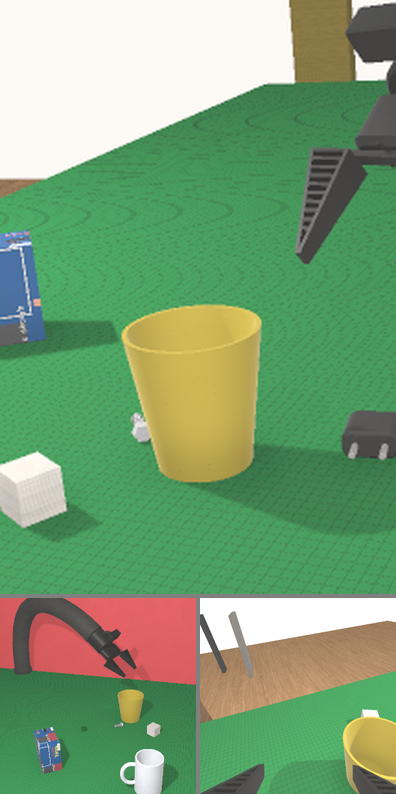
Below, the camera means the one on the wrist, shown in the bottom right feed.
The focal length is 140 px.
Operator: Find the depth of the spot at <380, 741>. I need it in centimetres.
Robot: 22.0 centimetres.
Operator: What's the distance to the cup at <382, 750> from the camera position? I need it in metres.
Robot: 0.223 metres.
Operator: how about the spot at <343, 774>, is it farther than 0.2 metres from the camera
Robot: Yes.
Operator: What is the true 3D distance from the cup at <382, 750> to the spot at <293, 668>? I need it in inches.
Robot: 99.9 inches.
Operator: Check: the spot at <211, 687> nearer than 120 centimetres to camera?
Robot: No.
